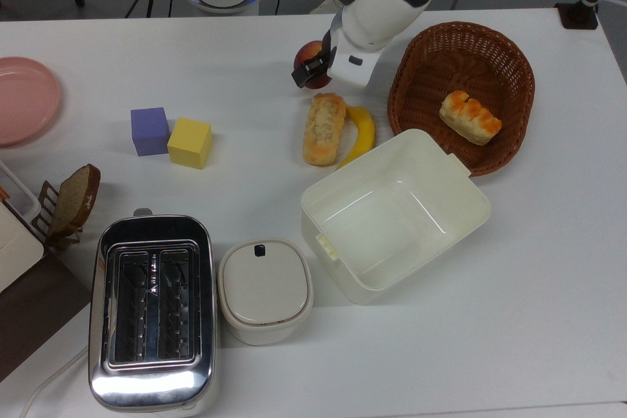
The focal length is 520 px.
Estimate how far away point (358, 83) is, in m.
0.799
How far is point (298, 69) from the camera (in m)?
0.899
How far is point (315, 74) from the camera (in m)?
0.923
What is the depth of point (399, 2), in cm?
66.2
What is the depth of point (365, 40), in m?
0.760
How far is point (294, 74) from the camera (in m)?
0.926
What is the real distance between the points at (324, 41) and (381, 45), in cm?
11.3
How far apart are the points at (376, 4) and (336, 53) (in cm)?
11.2
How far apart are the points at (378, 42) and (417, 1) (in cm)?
10.4
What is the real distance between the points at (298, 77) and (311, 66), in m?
0.047
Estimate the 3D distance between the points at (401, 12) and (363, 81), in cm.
13.9
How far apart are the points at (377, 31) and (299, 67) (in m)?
0.196
